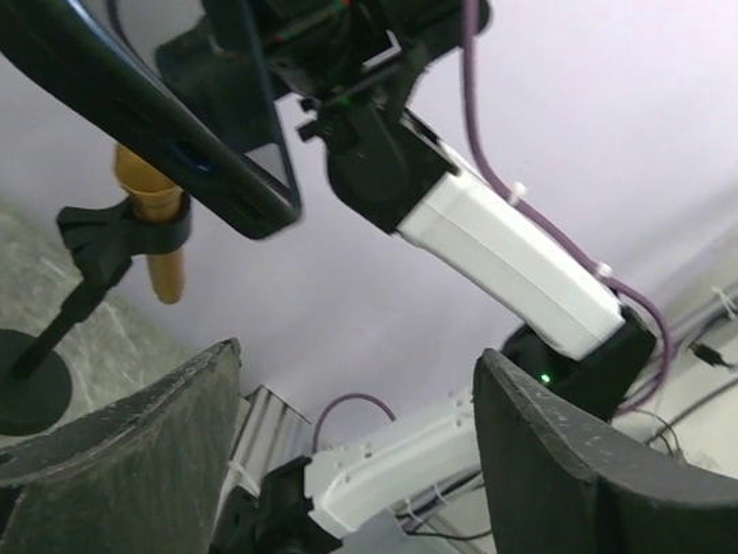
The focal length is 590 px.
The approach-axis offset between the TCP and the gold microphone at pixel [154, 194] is 0.224 m.
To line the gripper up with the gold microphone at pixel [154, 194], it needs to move 0.152 m left.
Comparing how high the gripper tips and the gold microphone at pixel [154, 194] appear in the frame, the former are lower.
